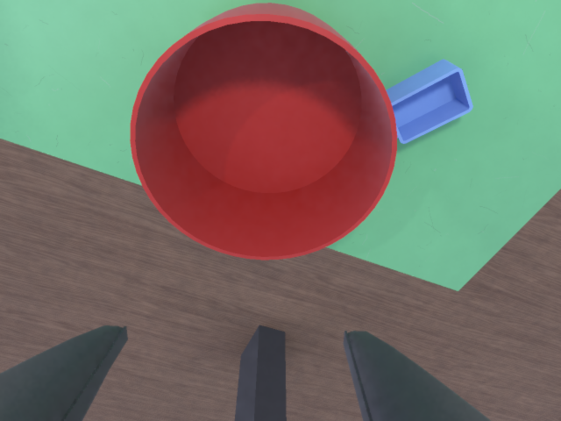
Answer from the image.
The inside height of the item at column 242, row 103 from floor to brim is 4.9 inches.
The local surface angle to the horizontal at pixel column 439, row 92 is 0 deg.
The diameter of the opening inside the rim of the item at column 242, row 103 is 8.9 inches.
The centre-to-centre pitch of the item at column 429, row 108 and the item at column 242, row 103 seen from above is 6.9 inches.
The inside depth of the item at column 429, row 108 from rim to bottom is 1.4 inches.
